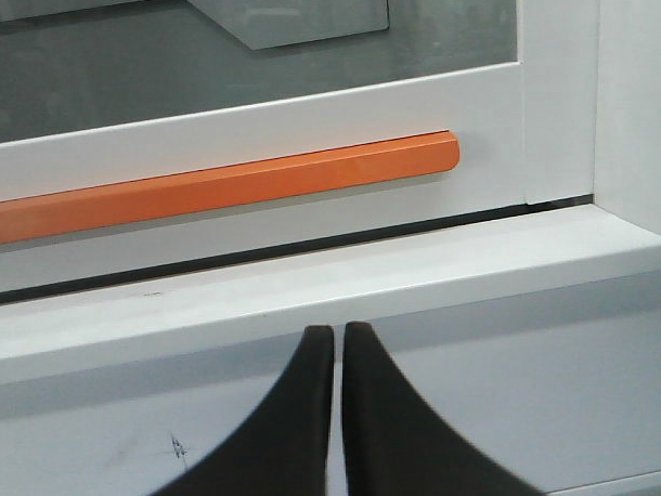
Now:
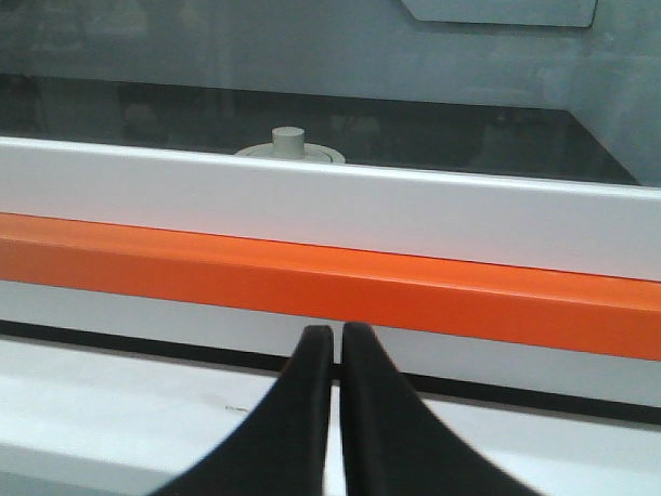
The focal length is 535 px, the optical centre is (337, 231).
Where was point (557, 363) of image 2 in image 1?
[335, 208]
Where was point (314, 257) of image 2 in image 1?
[160, 177]
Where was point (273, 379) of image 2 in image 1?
[158, 280]
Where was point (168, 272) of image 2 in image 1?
[58, 212]
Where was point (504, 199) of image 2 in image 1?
[269, 110]
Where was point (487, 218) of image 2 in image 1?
[263, 124]
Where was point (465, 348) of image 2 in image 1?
[279, 216]
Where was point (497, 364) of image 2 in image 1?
[302, 222]
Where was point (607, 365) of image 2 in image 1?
[363, 200]
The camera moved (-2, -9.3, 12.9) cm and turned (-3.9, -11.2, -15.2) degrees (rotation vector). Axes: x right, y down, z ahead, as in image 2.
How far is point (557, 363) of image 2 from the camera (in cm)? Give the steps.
Same point in image 1: (335, 208)
Lens distortion: small
With the camera's turn undone = (335, 208) rotated by (3.9, 11.2, 15.2) degrees = (451, 185)
Disparity in y = 185 - 363 = -178 px
Pixels from centre = 185 - 231 = -46 px
Depth = (focal length * move down - pixels from centre * move ahead) / disparity = (535 * (-9.3) - (-46) * 12.9) / (-178) = (-4975.5 - (-593.4)) / (-178) = -4382.1 / (-178) = 24.6 cm
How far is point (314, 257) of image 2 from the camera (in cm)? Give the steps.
Same point in image 1: (160, 177)
Lens distortion: small
With the camera's turn undone = (160, 177) rotated by (3.9, 11.2, 15.2) degrees = (292, 113)
Disparity in y = 113 - 257 = -144 px
Pixels from centre = 113 - 231 = -118 px
Depth = (focal length * move down - pixels from centre * move ahead) / disparity = (535 * (-9.3) - (-118) * 12.9) / (-144) = (-4975.5 - (-1522.2)) / (-144) = -3453.3 / (-144) = 24.0 cm
